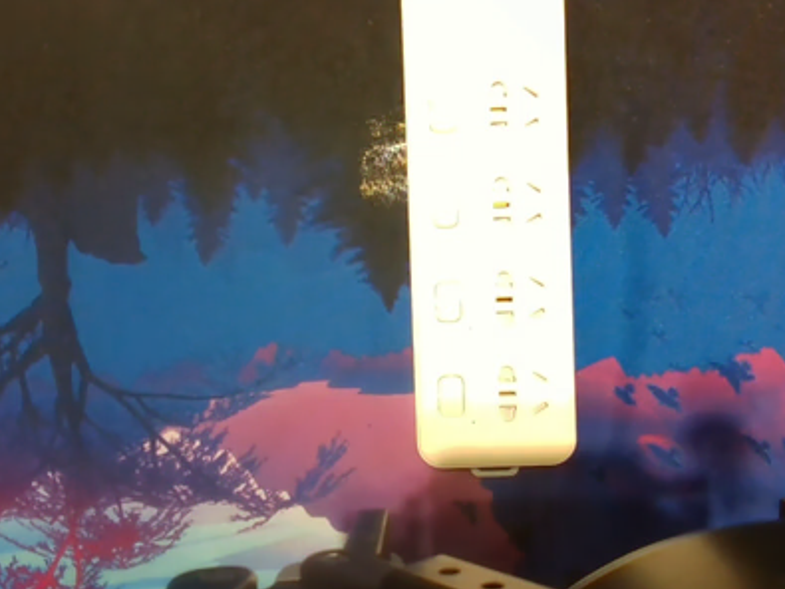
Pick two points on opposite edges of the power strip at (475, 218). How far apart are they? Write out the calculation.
Real size ~ 7.0 cm
Endpoints: (410, 221), (569, 216)
Apparent size = sqrt((569 - 410)**2 + (221 - 216)**2) = 159 px
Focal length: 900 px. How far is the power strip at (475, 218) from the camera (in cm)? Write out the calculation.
Distance = focal length * real size / apparent size = 900 * 7.0 / 159 = 39.6 cm
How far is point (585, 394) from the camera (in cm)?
42.6
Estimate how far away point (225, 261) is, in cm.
42.7
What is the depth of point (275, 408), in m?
0.428
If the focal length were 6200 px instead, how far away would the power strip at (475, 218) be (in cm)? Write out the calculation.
Distance = focal length * real size / apparent size = 6200 * 7.0 / 159 = 273.0 cm
